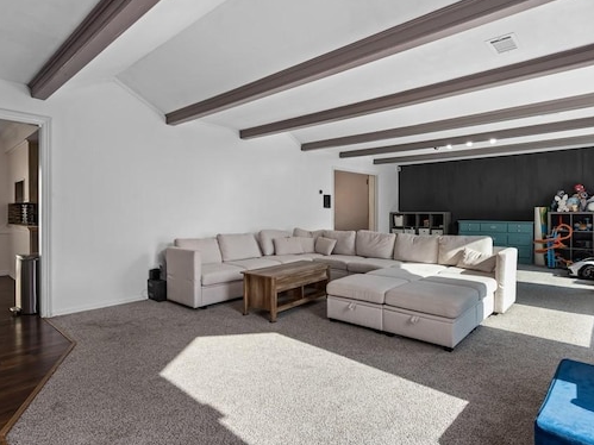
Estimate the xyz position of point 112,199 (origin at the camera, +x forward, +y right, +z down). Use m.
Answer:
(4.79, -2.28, -0.29)

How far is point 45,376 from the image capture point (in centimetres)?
280

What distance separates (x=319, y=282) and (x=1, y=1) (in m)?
4.08

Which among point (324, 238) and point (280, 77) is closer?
point (280, 77)

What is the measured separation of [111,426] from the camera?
2140 millimetres

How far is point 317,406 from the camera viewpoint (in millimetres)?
2269

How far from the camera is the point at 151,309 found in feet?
15.0

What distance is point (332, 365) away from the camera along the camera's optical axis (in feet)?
9.34

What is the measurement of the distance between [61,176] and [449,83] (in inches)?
172

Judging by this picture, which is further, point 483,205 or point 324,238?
point 483,205

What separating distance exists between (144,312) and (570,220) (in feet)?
25.9

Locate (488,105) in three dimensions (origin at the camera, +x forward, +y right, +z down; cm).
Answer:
(465, 248, -151)

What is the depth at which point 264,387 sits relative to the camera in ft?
8.33

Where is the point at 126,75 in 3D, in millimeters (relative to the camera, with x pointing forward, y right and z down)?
(4532, -2005, -1743)

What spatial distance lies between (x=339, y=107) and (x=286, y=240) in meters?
2.40

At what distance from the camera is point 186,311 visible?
4.49m

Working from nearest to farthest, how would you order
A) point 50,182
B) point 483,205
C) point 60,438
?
point 60,438 < point 50,182 < point 483,205

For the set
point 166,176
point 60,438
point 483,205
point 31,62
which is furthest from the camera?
point 483,205

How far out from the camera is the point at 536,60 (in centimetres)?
314

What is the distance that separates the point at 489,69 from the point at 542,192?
5.73 m

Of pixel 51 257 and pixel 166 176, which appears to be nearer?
pixel 51 257

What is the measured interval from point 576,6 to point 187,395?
3.67m

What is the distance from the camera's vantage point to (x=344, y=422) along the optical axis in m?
2.08
